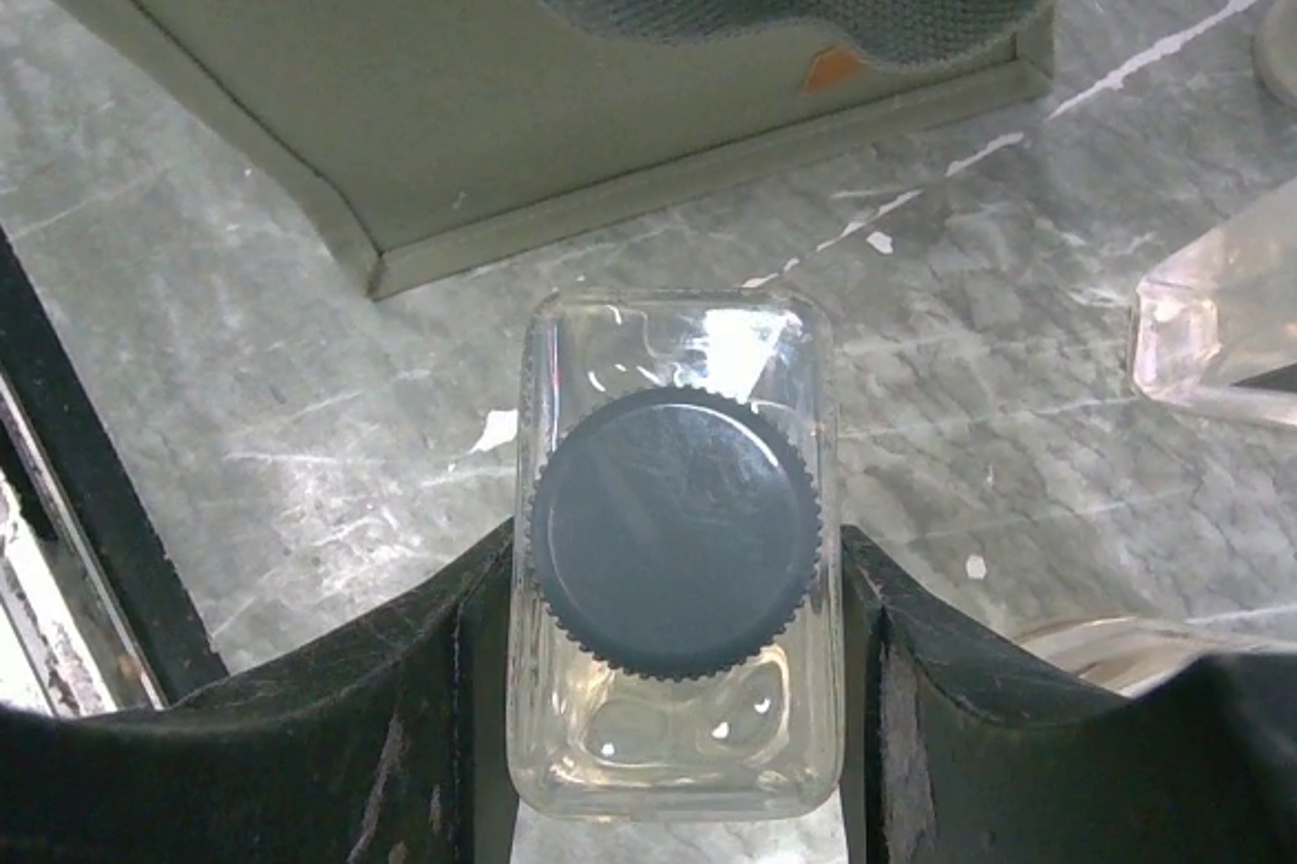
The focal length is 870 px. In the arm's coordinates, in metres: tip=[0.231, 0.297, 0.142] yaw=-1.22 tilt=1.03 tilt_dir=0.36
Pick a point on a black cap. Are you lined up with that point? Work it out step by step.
Black cap: pixel (675, 511)
Where the gripper would land, going straight down: (705, 531)
Offset right in the picture ≈ -0.002 m
Offset up in the picture ≈ 0.001 m
Picture right, in the arm's axes = (cos(yaw), sin(yaw)) = (cos(-1.22), sin(-1.22)) = (0.344, -0.939)
Picture up, in the arm's axes = (-sin(yaw), cos(yaw)) = (0.939, 0.344)
Move = offset right * picture right + offset up * picture up = -0.002 * (0.344, -0.939) + 0.001 * (0.939, 0.344) = (0.000, 0.002) m
Target = tip + move = (0.231, 0.297) + (0.000, 0.002) = (0.231, 0.299) m
Distance to move = sqrt(0.000^2 + 0.002^2) = 0.002 m
Lined up (within 0.02 m)? 0.002 < 0.02, so yes
